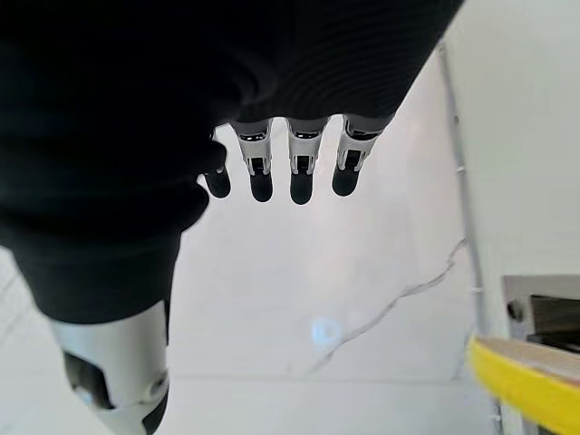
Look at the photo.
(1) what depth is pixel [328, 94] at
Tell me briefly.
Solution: The depth of pixel [328, 94] is 8.6 centimetres.
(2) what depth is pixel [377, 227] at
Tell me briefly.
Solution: The depth of pixel [377, 227] is 55.2 centimetres.
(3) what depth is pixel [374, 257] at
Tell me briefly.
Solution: The depth of pixel [374, 257] is 54.1 centimetres.
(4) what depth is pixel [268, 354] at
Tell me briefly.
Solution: The depth of pixel [268, 354] is 51.4 centimetres.
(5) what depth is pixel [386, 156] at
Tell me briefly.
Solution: The depth of pixel [386, 156] is 57.3 centimetres.
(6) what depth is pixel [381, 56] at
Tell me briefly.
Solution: The depth of pixel [381, 56] is 6.9 centimetres.
